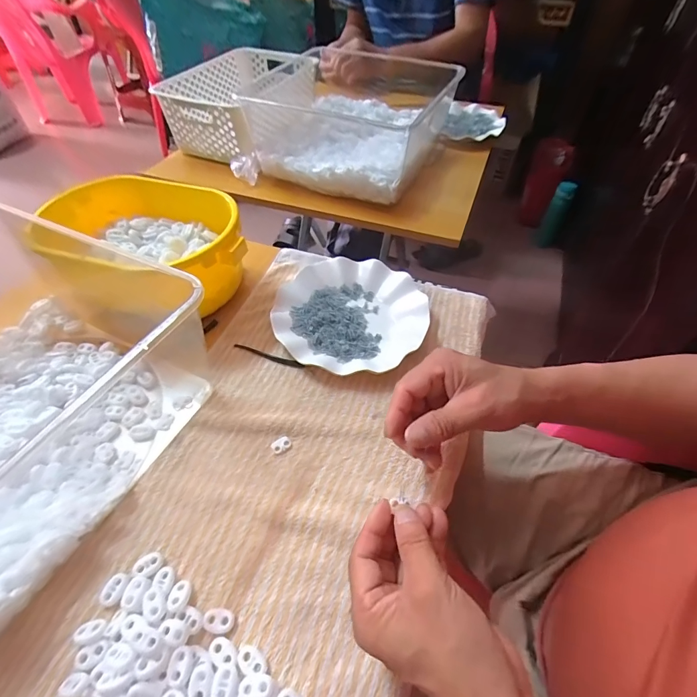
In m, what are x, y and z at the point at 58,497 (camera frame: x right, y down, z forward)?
(-0.245, 0.126, 0.330)

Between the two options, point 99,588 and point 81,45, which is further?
point 81,45

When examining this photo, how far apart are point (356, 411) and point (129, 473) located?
8.65 inches

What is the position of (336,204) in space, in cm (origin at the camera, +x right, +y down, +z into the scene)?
(-2.1, -24.3, 66.0)

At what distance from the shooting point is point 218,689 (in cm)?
25.7

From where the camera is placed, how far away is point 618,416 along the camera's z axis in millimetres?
340

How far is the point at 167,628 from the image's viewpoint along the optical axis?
0.916 feet

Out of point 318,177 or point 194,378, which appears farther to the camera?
point 318,177

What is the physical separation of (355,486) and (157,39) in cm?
153.1

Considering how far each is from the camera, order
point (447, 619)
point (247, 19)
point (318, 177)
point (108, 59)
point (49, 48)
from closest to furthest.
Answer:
point (447, 619) < point (318, 177) < point (247, 19) < point (49, 48) < point (108, 59)

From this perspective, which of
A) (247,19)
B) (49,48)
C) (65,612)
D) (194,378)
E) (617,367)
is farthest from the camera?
(49,48)

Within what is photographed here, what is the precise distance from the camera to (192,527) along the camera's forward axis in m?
0.334

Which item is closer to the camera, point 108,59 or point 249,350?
point 249,350

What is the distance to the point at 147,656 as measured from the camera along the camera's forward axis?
26.5 cm

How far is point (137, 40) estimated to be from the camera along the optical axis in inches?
57.38

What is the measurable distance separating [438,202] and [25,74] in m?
2.467

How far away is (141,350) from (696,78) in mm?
1003

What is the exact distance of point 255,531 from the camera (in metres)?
0.331

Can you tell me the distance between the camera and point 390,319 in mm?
468

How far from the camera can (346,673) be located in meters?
0.272

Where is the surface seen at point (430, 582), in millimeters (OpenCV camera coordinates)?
(49, 140, 235)

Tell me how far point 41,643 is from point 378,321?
1.316 feet

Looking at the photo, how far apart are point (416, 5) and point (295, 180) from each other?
2.546ft
